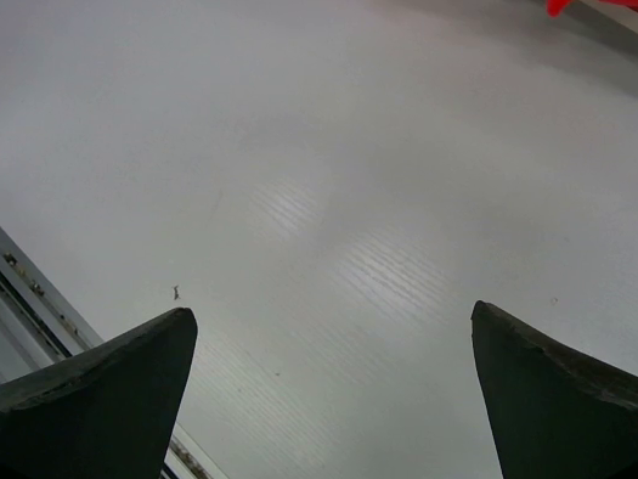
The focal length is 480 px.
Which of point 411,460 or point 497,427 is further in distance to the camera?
point 411,460

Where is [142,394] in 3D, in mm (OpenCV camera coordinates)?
(-41, 36, 114)

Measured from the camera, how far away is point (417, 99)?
39.7 cm

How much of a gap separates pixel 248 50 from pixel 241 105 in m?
0.06

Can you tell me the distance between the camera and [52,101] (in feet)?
1.74

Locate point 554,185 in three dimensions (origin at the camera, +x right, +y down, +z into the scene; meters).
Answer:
(0.171, -0.039, 0.339)

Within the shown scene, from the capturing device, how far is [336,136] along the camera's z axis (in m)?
0.41

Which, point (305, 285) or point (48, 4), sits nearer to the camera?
point (305, 285)

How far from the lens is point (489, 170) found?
35.8 centimetres

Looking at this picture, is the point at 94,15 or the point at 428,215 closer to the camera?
the point at 428,215

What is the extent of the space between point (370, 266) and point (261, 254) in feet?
0.30

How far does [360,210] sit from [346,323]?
3.53 inches

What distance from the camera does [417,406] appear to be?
12.55 inches

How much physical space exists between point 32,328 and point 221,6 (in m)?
0.36

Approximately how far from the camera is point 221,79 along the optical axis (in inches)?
18.41

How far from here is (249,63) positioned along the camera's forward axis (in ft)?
1.52

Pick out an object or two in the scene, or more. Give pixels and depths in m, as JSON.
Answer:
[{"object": "table", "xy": [332, 325], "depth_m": 0.356}]

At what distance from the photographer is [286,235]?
392mm
